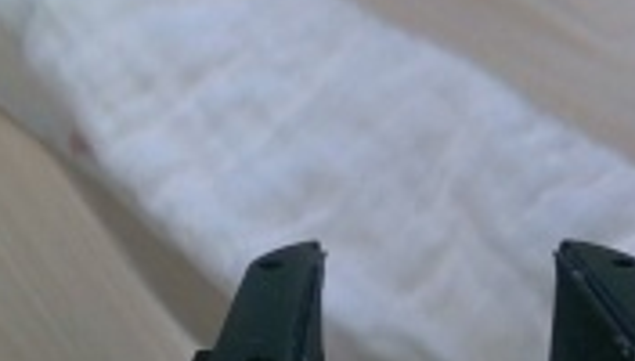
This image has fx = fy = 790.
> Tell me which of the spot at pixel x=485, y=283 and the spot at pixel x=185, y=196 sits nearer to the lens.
The spot at pixel x=485, y=283
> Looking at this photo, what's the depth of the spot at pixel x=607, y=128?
Roughly 0.169 m
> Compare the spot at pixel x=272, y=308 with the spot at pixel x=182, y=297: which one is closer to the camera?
The spot at pixel x=272, y=308
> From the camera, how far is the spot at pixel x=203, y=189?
Roughly 0.172 m
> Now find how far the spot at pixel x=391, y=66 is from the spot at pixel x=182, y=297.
Roughly 0.071 m
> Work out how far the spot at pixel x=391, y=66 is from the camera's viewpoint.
Roughly 0.185 m
